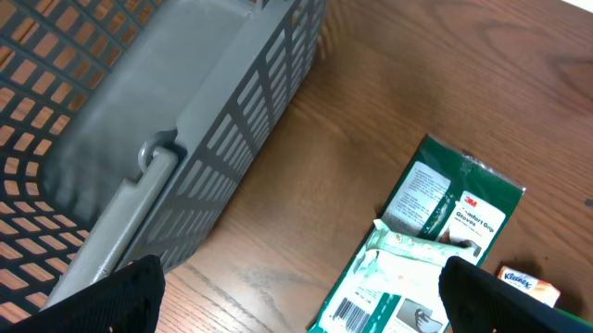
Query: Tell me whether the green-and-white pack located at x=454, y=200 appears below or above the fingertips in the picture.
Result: The green-and-white pack located at x=454, y=200 appears above the fingertips in the picture.
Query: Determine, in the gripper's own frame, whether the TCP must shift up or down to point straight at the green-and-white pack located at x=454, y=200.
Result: Move down.
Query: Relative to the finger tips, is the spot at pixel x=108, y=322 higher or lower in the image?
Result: In the image, the spot at pixel x=108, y=322 appears lower than the finger tips.
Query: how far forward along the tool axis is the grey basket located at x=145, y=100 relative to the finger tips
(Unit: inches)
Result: 13.2 inches.
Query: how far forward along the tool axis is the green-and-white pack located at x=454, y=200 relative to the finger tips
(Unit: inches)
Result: 9.9 inches.
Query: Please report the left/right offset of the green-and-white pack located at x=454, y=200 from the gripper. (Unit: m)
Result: Should be 0.197 metres to the right.
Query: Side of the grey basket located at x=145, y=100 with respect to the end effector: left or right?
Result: Left, no doubt.
